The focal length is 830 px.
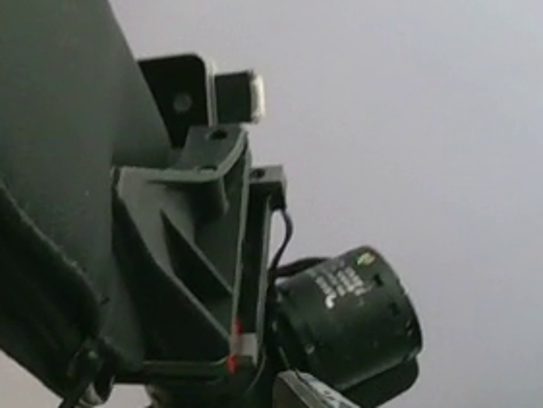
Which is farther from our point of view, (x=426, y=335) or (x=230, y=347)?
(x=426, y=335)

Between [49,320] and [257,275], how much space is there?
137mm

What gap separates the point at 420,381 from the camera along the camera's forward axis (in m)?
0.759

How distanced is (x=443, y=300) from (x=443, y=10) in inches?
10.06

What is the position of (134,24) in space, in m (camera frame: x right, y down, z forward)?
(-0.134, -0.173, 0.803)

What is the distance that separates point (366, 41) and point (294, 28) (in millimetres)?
65

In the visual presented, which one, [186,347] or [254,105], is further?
[254,105]

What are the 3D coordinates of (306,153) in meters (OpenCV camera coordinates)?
(0.027, -0.045, 0.783)

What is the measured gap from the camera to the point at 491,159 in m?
0.774

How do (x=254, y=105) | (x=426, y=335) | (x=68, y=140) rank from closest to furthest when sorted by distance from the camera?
(x=68, y=140)
(x=254, y=105)
(x=426, y=335)

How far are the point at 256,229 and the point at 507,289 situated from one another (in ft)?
1.614

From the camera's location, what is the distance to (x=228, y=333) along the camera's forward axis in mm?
269

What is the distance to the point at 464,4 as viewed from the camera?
78.8cm

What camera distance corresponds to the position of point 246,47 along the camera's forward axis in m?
0.795

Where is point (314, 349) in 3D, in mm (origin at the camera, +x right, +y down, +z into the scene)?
(17, 62, 363)

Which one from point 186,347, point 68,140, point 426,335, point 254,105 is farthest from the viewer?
point 426,335

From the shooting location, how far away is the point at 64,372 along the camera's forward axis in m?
0.197

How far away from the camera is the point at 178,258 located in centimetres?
26.7

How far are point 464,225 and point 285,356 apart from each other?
436mm

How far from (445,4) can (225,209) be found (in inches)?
21.49

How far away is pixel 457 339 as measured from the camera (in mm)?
761

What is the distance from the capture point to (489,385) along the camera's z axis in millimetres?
756

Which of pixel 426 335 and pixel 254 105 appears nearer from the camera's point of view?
pixel 254 105
